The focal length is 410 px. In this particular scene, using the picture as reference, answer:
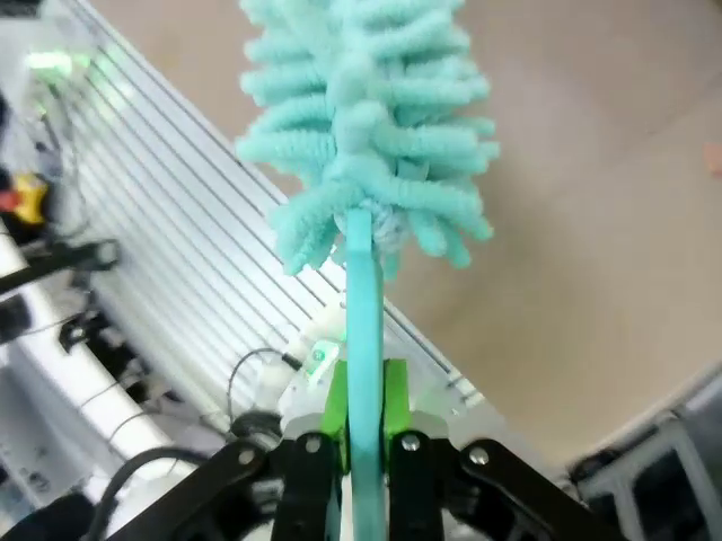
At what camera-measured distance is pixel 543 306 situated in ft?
1.065

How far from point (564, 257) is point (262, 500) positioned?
0.977 ft

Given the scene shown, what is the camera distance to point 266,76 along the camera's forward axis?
98 millimetres

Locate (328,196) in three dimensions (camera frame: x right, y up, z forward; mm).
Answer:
(-8, 20, 98)

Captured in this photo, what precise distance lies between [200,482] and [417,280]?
0.284m

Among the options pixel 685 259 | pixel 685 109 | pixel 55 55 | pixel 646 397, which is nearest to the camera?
pixel 685 109

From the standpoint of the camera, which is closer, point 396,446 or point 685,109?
point 396,446

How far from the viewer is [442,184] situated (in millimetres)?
100

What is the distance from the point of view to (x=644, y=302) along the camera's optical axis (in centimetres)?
29.5

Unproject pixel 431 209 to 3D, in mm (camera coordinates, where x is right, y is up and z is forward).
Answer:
(17, 17, 98)

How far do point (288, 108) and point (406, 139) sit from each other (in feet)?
0.105

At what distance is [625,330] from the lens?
12.14 inches

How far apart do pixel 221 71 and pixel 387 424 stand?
13.87 inches

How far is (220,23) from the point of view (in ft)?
1.037

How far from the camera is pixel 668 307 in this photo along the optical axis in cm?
28.9

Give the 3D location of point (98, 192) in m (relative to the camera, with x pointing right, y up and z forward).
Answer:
(-0.455, 0.150, 0.598)

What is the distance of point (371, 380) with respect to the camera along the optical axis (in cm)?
10.7

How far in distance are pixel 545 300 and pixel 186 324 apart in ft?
1.772

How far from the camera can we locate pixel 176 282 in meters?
0.606

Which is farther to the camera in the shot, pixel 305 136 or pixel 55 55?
pixel 55 55

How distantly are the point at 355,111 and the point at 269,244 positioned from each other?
469 millimetres

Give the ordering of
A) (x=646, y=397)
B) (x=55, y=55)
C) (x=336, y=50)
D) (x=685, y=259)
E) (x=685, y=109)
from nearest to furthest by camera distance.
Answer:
(x=336, y=50) < (x=685, y=109) < (x=685, y=259) < (x=646, y=397) < (x=55, y=55)

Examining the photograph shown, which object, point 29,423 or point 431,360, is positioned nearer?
point 431,360
